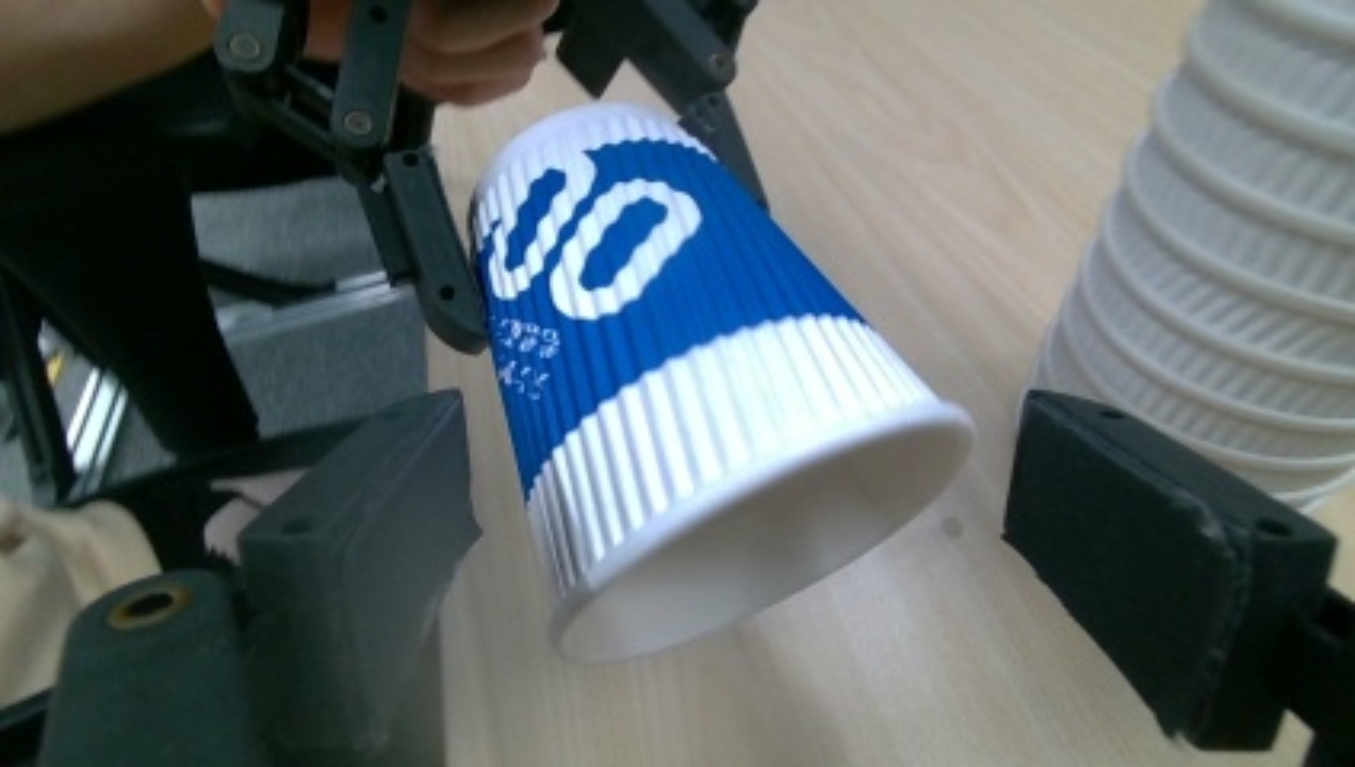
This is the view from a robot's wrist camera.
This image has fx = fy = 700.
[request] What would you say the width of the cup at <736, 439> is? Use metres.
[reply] 0.06 m
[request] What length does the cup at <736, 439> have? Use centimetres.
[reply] 10 cm
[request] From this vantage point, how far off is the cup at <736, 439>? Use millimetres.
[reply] 86 mm
